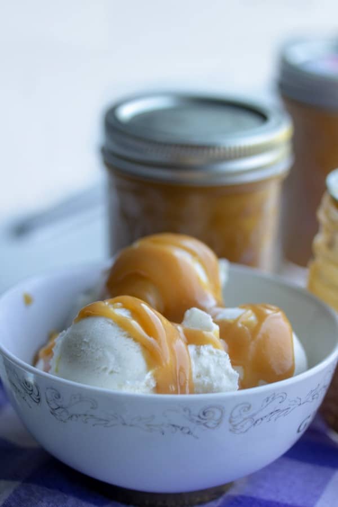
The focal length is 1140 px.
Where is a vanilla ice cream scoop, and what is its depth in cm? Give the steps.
Pixel: (142, 350)
Edge pixels: (56, 340), (228, 360)
Apparent size = sqrt((228 - 56)^2 + (360 - 340)^2) = 173 px
True size ≈ 5.2 cm
Distance = focal length * true size / apparent size = 1140 * 5.2 / 173 = 34.3 cm
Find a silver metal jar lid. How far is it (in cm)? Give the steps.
Pixel: (197, 138)
Edge pixels: (106, 135), (288, 143)
Apparent size = sqrt((288 - 106)^2 + (143 - 135)^2) = 182 px
True size ≈ 7.2 cm
Distance = focal length * true size / apparent size = 1140 * 7.2 / 182 = 45.1 cm
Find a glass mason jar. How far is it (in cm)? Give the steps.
Pixel: (197, 173)
Edge pixels: (104, 144), (278, 196)
Apparent size = sqrt((278 - 104)^2 + (196 - 144)^2) = 182 px
True size ≈ 7.2 cm
Distance = focal length * true size / apparent size = 1140 * 7.2 / 182 = 45.1 cm
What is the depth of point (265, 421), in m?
0.341
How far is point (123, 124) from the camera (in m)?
0.454
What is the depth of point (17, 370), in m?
0.345
